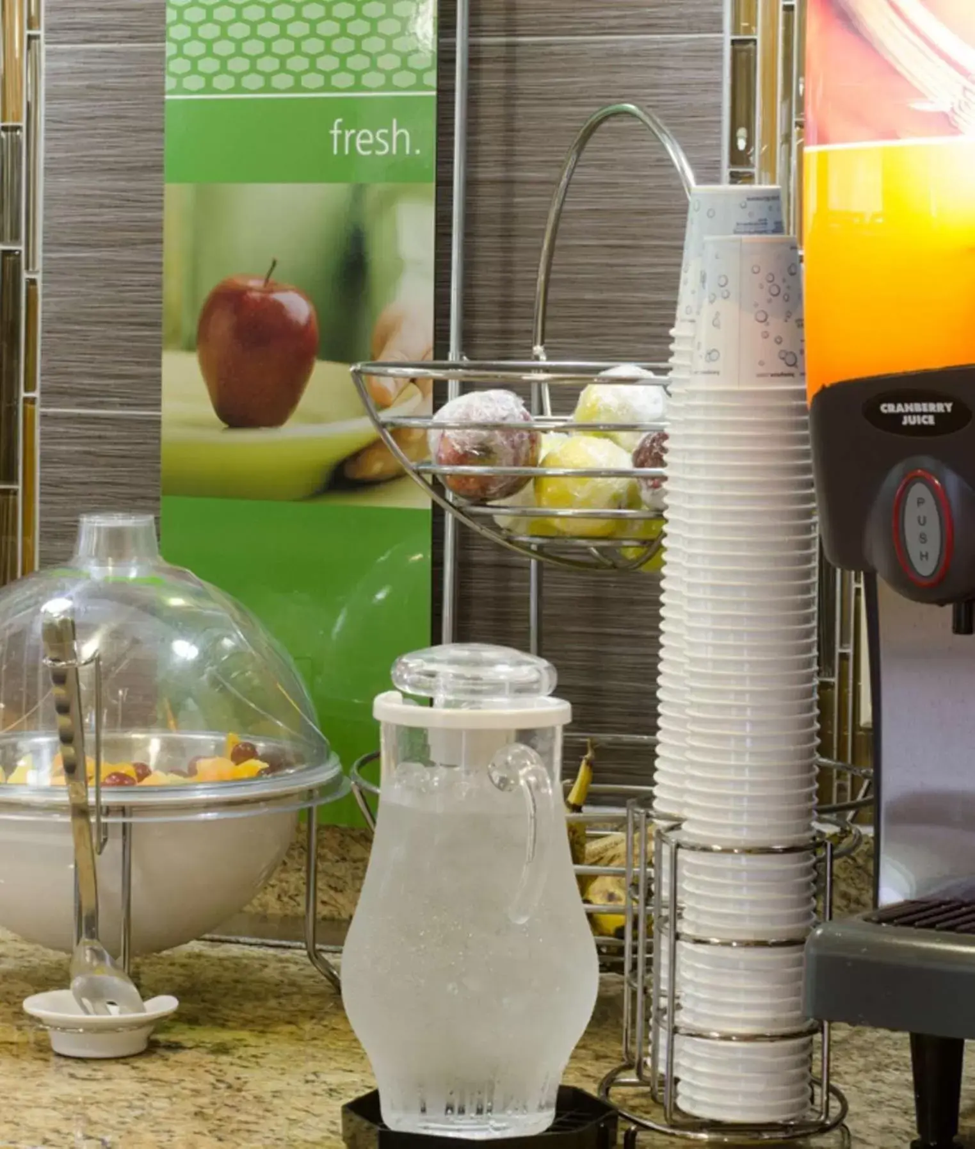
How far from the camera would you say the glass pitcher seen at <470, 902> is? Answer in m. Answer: approx. 1.616m
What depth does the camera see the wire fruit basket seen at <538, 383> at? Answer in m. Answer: approx. 2.012m
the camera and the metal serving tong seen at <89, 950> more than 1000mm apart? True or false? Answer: true
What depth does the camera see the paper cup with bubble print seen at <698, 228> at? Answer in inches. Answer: approx. 66.8in
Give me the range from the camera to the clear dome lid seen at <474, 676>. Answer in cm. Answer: approx. 163.3cm
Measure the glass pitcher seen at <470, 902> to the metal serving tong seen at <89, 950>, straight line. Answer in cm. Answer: approx. 34.0cm
